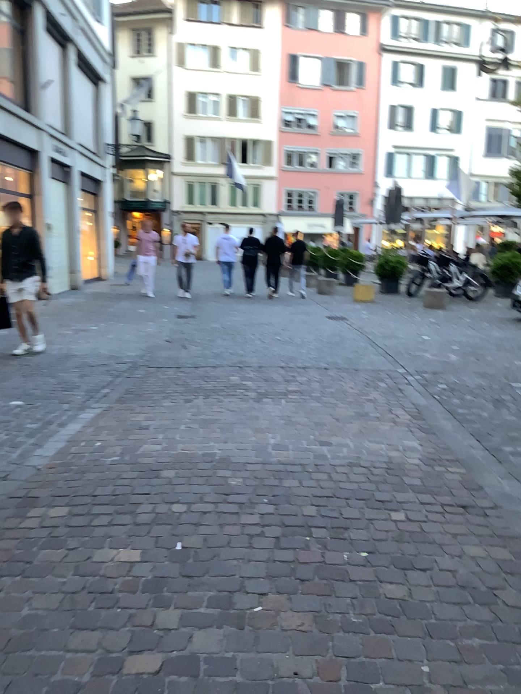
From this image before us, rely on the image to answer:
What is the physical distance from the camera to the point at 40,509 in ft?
9.53

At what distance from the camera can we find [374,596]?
215cm

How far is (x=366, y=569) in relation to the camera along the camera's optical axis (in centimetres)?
233

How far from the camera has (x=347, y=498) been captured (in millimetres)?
2979

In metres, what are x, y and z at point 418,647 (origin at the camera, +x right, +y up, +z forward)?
(0.51, -1.00, 1.88)

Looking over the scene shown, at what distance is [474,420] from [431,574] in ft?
8.03

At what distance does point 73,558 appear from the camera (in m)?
2.41

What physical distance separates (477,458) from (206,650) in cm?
242

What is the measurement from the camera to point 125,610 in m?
2.05

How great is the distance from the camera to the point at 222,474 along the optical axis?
3293 mm

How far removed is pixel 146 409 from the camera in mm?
4602

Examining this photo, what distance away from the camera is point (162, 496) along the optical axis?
9.87 ft

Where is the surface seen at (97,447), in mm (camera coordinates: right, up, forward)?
(-1053, -704, 3779)

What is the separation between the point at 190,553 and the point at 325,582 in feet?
1.91

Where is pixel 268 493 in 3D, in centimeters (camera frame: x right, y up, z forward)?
(5, -81, 303)

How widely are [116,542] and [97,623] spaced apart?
1.86ft
